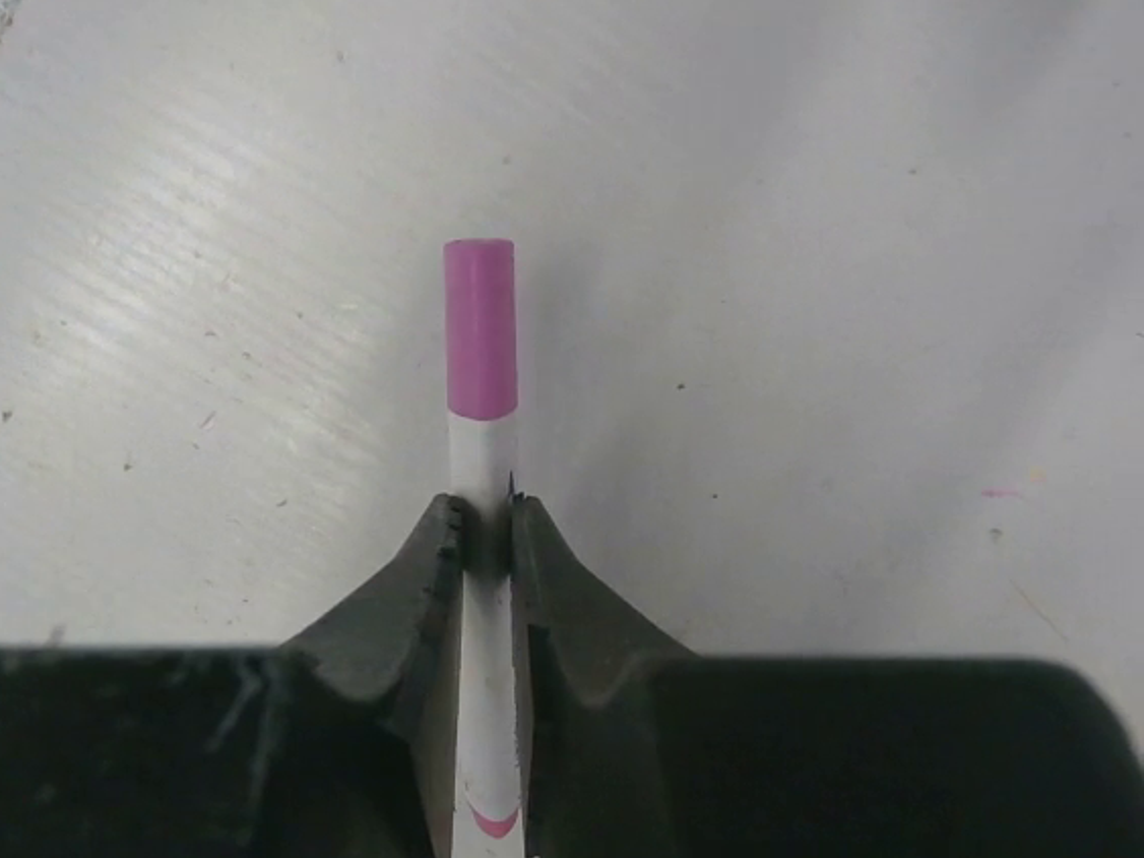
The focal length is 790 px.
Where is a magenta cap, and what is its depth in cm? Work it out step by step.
Pixel: (478, 265)
Opposite edges: (478, 240), (483, 419)
Size in the image = sqrt((483 - 478)^2 + (419 - 240)^2) = 179 px
Real size: about 3.1 cm
Distance from the camera = focal length * real size / size in the image = 790 * 3.1 / 179 = 13.7 cm
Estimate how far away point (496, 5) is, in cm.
17.0
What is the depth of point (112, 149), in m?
0.172
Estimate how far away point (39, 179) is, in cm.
17.2
